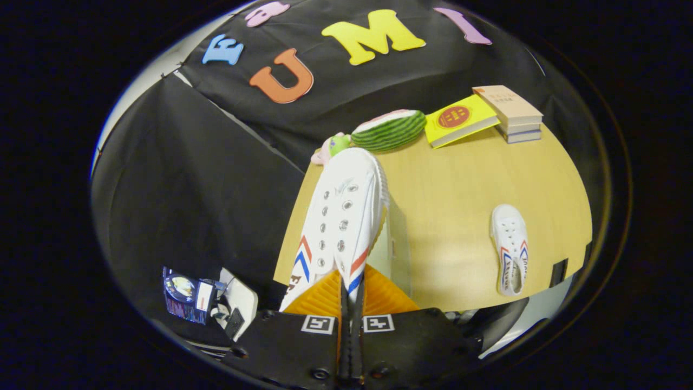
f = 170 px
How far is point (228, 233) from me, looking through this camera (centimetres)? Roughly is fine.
85 centimetres

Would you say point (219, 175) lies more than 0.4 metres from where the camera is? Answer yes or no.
yes

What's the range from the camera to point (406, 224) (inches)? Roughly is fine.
18 inches

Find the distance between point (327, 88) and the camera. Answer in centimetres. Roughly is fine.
61 centimetres

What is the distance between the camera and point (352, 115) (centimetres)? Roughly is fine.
74 centimetres

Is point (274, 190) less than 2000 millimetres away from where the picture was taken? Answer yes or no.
yes

